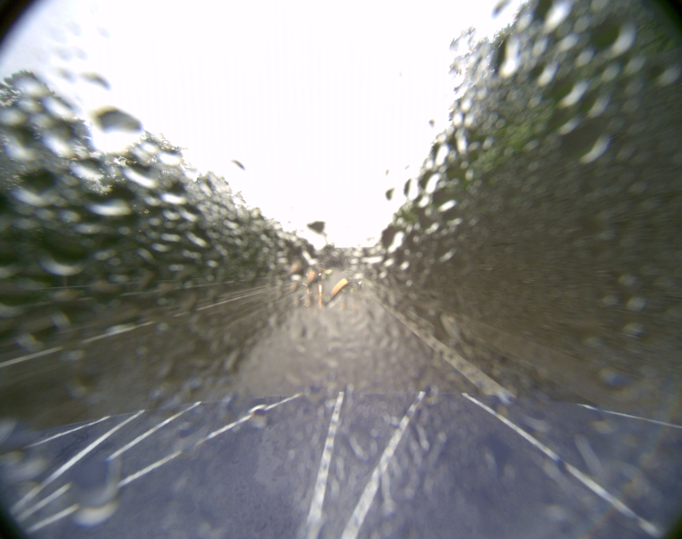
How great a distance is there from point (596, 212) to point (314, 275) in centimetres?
2785

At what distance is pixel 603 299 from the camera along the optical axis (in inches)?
127

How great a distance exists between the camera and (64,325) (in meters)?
6.69

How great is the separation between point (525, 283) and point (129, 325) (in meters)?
11.2

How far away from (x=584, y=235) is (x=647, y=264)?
1.07m

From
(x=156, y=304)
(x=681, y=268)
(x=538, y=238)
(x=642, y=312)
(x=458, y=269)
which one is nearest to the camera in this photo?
(x=681, y=268)

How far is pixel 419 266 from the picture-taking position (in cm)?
1166

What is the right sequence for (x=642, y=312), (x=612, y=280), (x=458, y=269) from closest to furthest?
(x=642, y=312) → (x=612, y=280) → (x=458, y=269)

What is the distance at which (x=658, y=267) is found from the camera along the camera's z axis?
2758mm

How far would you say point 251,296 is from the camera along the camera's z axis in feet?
52.6

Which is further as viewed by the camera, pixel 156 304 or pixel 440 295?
pixel 156 304

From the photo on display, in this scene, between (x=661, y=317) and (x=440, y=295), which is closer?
(x=661, y=317)

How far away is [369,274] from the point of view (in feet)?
109

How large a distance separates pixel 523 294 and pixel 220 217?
42.8 m

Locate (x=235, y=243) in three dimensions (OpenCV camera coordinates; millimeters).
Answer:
(-16847, -4566, 37806)

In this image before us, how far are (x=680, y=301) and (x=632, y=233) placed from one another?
39.8 inches

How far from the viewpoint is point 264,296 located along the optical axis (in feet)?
52.2

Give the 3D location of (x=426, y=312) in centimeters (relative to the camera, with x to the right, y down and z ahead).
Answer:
(282, 136, 804)

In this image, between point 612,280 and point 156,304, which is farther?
point 156,304

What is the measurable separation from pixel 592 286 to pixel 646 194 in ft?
4.18

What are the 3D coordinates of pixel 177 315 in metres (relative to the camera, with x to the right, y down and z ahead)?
(-6.62, 1.76, 9.64)

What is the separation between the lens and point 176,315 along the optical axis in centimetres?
975

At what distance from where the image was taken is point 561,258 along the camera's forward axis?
3.99m
